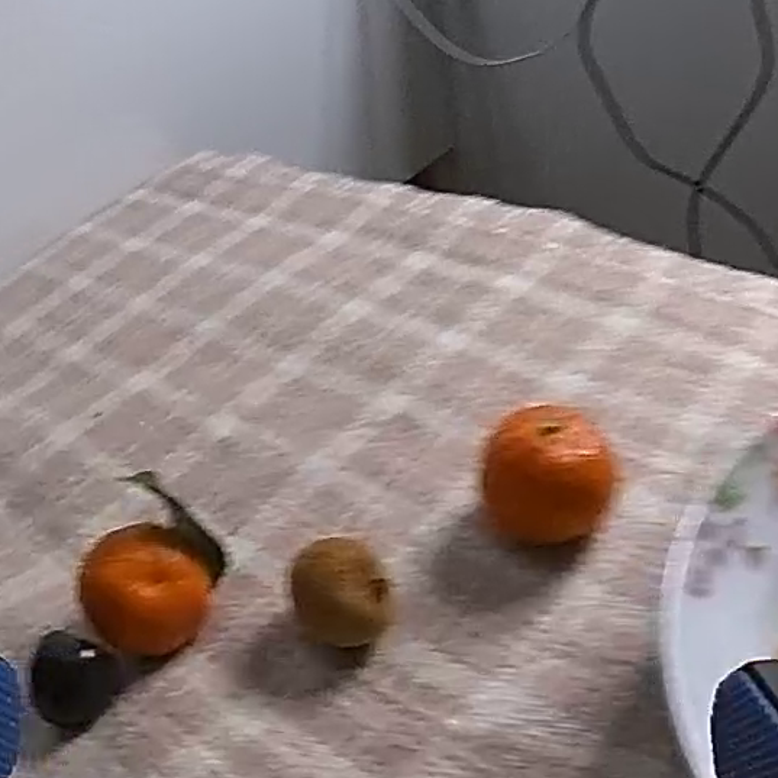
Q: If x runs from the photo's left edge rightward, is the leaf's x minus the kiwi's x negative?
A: Yes.
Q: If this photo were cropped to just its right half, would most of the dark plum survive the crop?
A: No.
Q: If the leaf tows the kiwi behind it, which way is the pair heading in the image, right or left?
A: Left.
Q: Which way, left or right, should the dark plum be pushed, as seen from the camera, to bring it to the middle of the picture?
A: Right.
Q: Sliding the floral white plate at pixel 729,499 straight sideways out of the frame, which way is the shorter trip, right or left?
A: Right.
